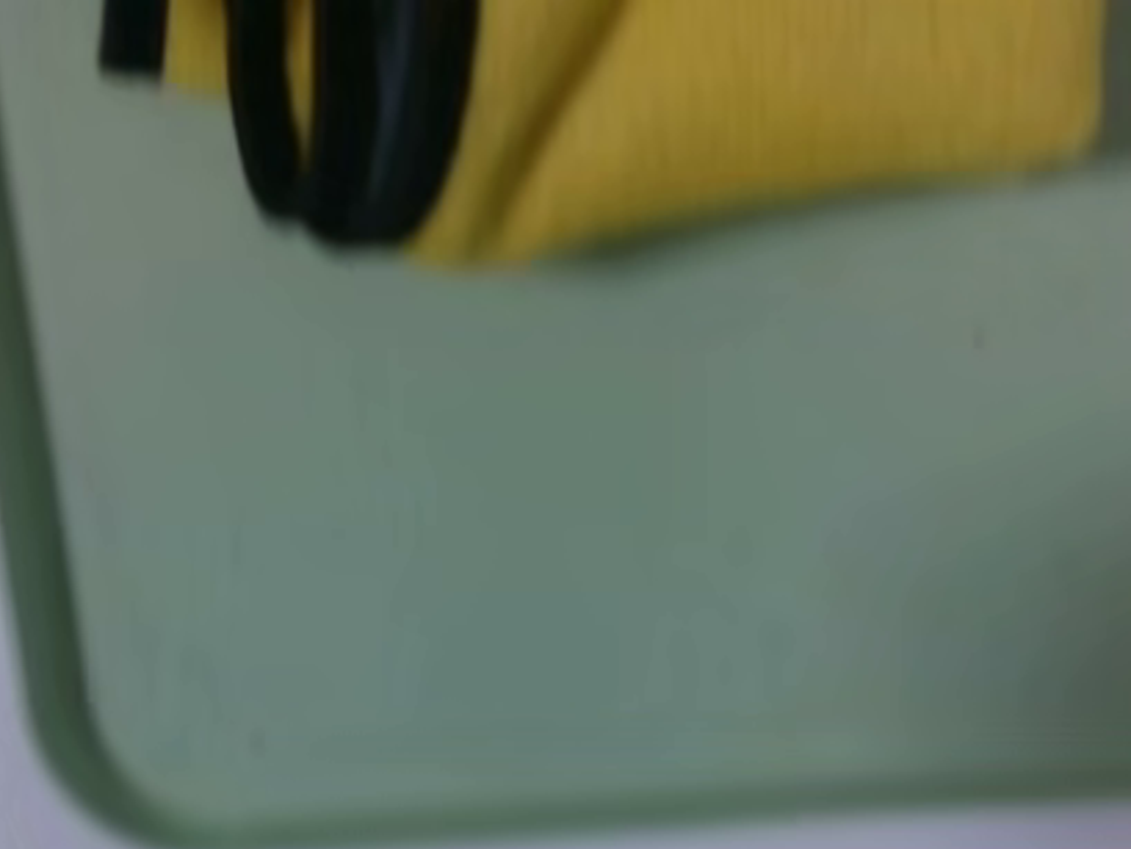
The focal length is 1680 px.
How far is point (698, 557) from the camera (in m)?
0.32
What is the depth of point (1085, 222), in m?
0.30
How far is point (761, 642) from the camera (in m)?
0.32
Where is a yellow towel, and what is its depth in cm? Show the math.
Location: (623, 112)
Opposite edges: (460, 128), (1096, 128)
Size in pixels = 1096 - 460 = 636 px
Physical size ≈ 10.0 cm
Depth = focal length × physical size / size in pixels = 1680 × 10.0 / 636 = 26.4 cm
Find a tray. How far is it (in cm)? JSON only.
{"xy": [894, 499], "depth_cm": 31.7}
